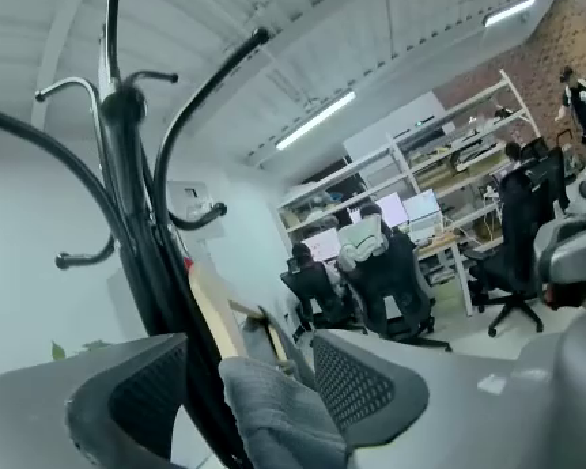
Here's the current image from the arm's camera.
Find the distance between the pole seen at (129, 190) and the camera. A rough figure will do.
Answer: 13 cm.
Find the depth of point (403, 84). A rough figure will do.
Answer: 266 cm.
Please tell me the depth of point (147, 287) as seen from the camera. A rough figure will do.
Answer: 13 cm.
